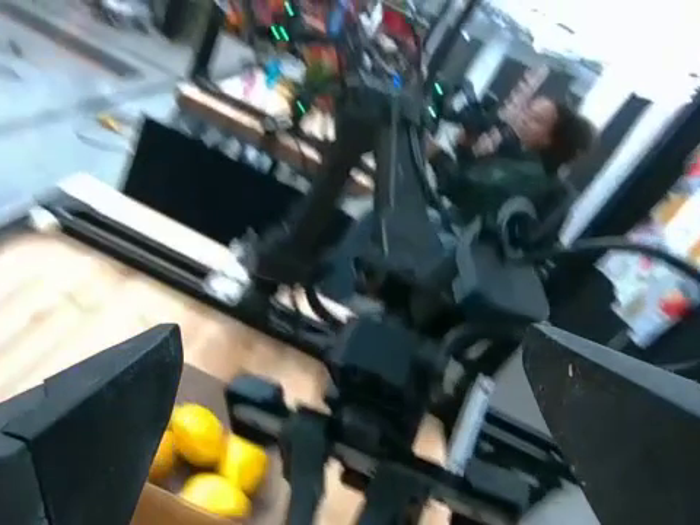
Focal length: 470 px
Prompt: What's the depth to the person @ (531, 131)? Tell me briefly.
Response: About 213 centimeters from the camera.

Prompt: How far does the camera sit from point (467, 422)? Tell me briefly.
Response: About 73 centimeters.

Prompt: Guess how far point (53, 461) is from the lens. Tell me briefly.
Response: 6 centimeters from the camera.

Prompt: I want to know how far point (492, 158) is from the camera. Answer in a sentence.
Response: That's 215 centimeters.

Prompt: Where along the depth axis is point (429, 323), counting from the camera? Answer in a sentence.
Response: I'd estimate 32 centimeters.

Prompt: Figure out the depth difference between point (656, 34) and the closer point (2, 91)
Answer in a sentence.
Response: That's about 144 centimeters.

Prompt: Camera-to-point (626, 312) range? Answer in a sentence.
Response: I'd estimate 295 centimeters.

